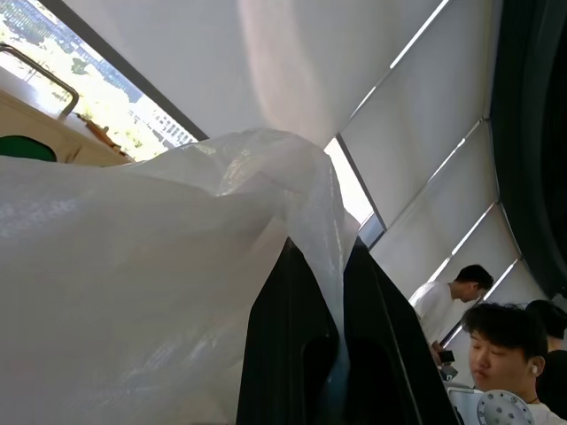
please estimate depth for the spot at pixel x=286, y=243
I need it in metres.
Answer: 0.075 m
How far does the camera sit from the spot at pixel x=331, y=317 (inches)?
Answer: 2.5 in
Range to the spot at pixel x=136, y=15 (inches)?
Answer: 33.2 in
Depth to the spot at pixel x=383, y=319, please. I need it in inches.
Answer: 2.5 in
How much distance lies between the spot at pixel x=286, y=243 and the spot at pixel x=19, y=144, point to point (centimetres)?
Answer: 39.5 cm
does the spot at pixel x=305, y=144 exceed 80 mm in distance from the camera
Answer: yep
